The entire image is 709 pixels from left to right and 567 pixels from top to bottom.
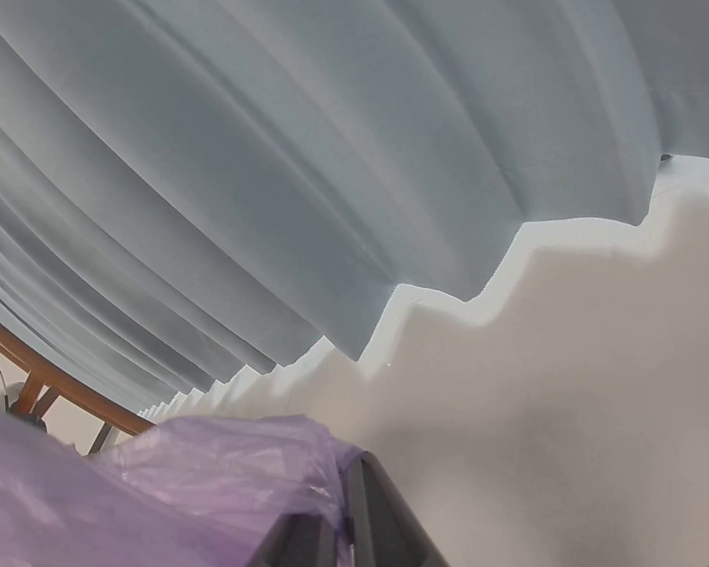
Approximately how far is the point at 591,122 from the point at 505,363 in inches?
9.96

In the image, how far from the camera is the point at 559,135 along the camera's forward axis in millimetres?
242

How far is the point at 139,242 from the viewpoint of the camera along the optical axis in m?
0.394

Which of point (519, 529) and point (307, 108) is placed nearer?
point (519, 529)

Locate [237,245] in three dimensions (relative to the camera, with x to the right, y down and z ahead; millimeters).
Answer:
(-135, -45, 327)

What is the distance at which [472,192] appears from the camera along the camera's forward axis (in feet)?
1.049

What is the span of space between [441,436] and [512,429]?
0.076 metres

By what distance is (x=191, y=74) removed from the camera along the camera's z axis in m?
0.300

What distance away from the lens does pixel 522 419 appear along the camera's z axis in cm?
23.6

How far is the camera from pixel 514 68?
0.219 m

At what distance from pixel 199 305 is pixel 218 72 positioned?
354mm

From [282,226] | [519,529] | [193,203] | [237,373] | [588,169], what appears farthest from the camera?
[237,373]

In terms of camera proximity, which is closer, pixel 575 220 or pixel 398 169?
pixel 398 169

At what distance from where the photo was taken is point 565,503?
0.523ft

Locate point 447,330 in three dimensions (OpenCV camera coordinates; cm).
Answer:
(12.5, 6.2, 38.2)

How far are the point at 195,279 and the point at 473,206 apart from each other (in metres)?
0.418

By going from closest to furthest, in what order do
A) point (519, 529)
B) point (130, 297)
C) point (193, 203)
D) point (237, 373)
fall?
point (519, 529)
point (193, 203)
point (130, 297)
point (237, 373)

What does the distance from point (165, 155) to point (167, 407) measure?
1047 mm

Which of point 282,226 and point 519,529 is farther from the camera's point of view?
point 282,226

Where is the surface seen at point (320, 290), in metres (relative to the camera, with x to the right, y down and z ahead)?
(-0.045, 0.009, 0.393)

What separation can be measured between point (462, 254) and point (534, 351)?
5.25 inches

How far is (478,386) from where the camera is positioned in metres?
0.293

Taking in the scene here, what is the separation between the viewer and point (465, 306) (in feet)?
1.275
